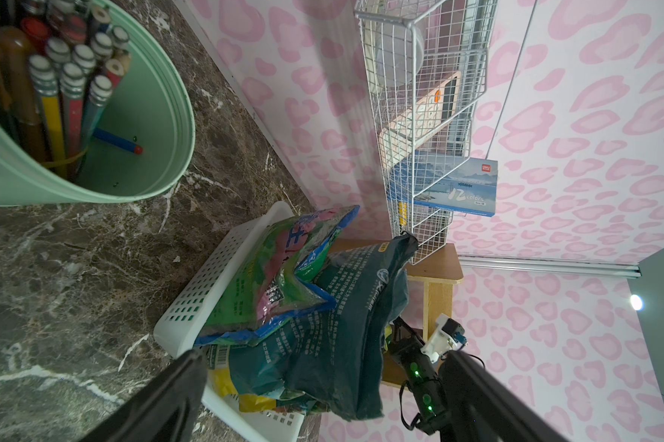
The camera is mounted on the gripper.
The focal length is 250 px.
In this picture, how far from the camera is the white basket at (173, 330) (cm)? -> approx. 28.1 centimetres
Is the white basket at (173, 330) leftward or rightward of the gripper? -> left
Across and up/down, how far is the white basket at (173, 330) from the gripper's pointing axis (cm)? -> left 16.8 centimetres; down 14.2 centimetres
